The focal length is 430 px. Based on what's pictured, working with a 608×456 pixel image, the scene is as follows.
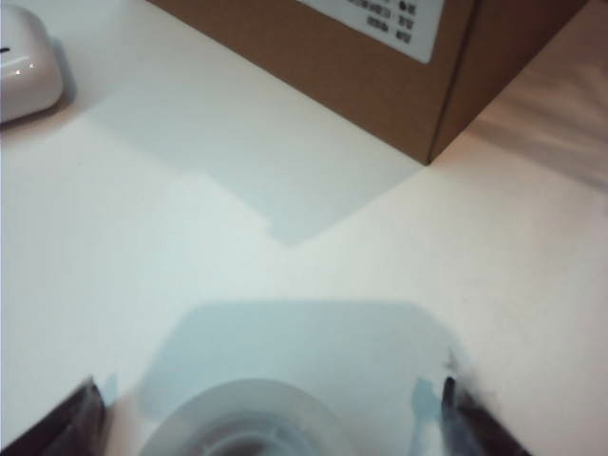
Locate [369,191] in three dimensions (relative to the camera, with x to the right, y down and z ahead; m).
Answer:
(0.017, -0.011, 0.130)

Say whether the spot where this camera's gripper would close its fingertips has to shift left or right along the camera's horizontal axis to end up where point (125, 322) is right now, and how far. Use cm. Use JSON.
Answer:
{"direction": "left", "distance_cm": 3.9}

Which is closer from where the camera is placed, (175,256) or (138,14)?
(175,256)

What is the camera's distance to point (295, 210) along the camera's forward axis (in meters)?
0.13

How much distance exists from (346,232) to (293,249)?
16 mm

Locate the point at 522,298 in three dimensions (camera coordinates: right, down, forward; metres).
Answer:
(0.054, 0.018, 0.112)

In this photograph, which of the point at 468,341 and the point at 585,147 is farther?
the point at 585,147

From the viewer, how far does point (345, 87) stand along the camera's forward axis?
0.14 m

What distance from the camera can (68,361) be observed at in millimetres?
107

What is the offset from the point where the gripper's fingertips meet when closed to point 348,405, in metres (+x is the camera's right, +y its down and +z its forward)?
(0.018, 0.003, 0.005)

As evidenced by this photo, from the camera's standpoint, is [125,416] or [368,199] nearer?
[125,416]

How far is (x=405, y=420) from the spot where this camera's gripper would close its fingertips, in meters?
0.03

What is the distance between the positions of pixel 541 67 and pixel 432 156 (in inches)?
2.40

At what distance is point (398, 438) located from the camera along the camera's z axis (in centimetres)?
9.6

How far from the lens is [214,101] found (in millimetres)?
150

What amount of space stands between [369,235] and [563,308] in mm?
53

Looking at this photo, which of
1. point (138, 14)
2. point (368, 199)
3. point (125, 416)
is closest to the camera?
point (125, 416)

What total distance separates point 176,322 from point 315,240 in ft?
0.14

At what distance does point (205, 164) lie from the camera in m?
0.14

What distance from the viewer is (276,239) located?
12.2 cm

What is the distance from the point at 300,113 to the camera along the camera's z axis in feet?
0.48

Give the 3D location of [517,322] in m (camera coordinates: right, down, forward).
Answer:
(0.052, 0.023, 0.109)

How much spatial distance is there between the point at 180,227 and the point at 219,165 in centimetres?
2.4

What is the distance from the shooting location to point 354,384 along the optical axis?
10.2 cm

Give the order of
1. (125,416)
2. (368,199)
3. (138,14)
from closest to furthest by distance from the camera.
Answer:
1. (125,416)
2. (368,199)
3. (138,14)
